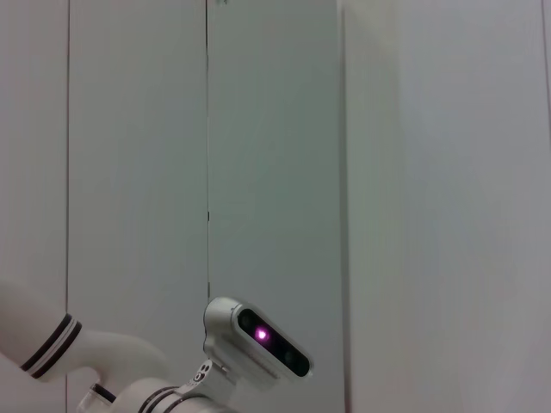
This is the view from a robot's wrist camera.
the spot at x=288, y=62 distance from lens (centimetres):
141
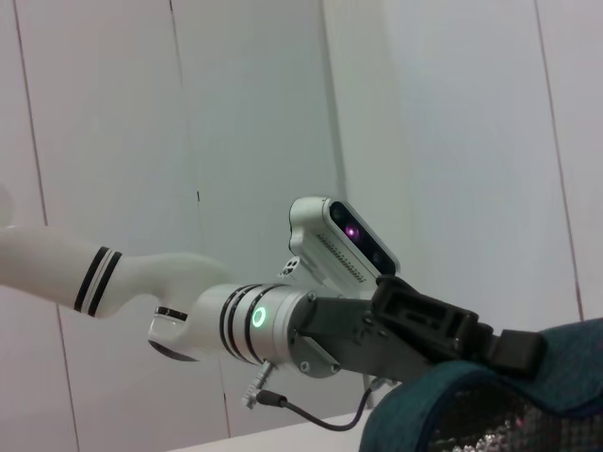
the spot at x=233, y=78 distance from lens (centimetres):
144
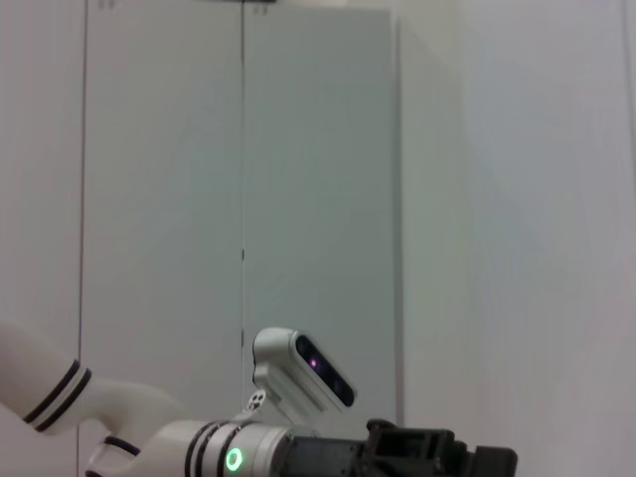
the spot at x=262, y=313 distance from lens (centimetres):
116
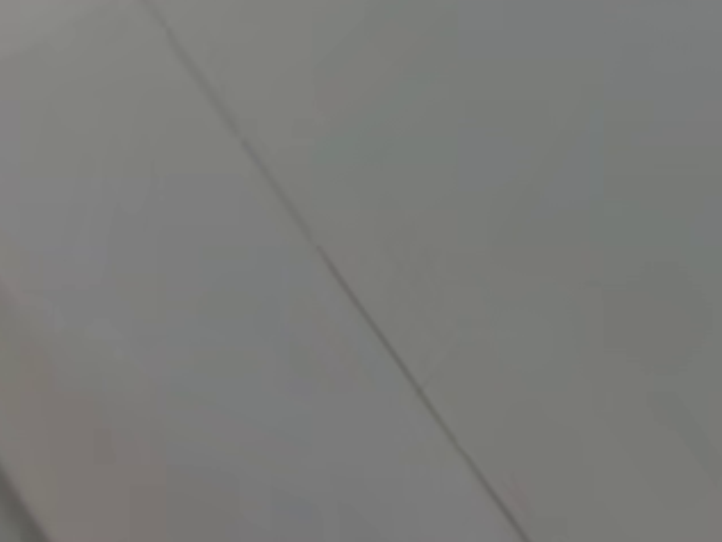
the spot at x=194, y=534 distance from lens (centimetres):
94
